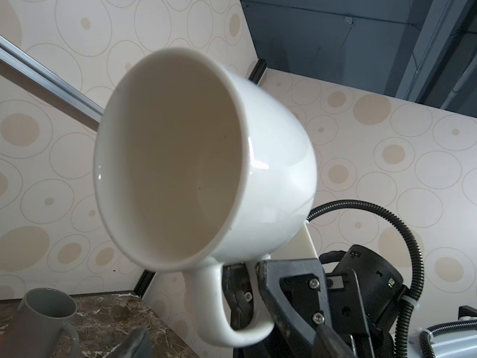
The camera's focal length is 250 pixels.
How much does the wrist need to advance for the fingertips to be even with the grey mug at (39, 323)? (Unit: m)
It's 0.199 m.
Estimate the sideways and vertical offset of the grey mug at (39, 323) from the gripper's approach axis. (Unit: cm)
It's 28.8 cm left and 24.2 cm down.
